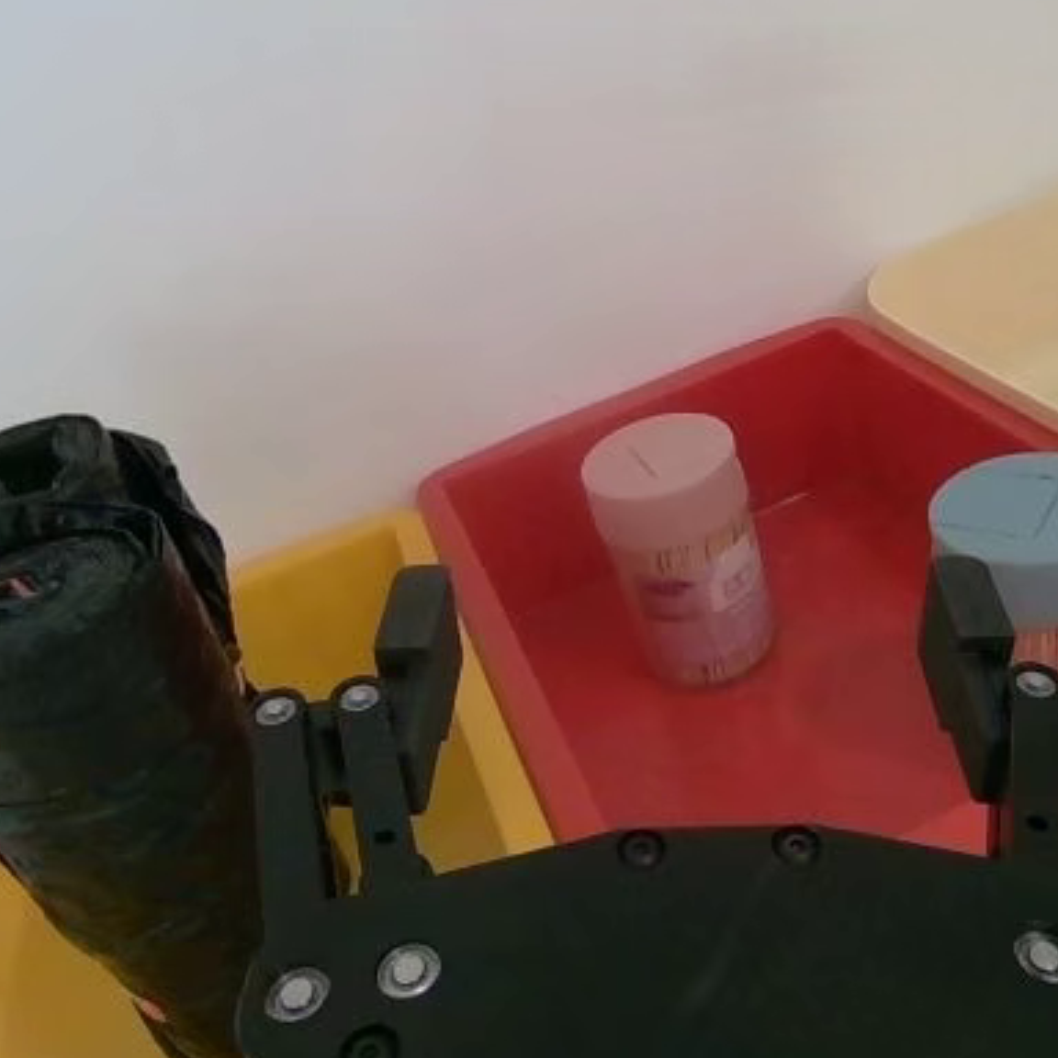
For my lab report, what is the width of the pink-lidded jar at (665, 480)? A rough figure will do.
Close to 0.05 m.
